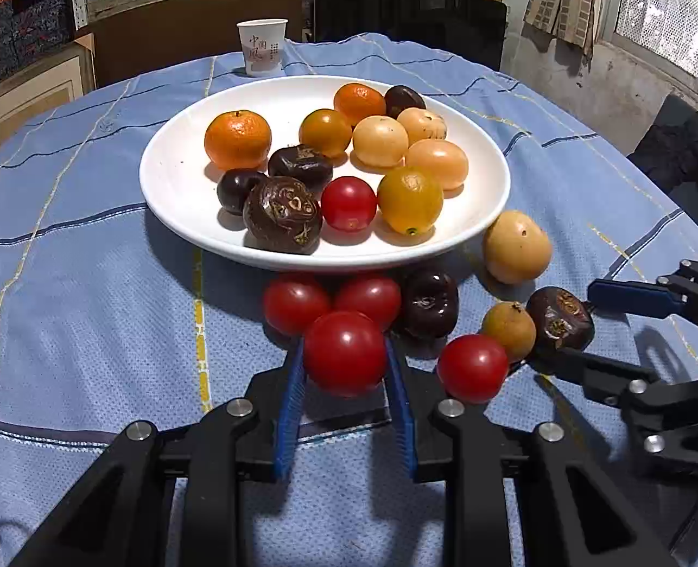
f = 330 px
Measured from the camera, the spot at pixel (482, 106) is 14 inches away.
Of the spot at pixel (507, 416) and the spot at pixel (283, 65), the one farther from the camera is the spot at pixel (283, 65).
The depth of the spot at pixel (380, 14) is 40 inches.
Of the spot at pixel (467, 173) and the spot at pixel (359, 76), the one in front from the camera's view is the spot at pixel (467, 173).
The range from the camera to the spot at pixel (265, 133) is 8 inches.
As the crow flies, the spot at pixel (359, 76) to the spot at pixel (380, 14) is 38 inches.
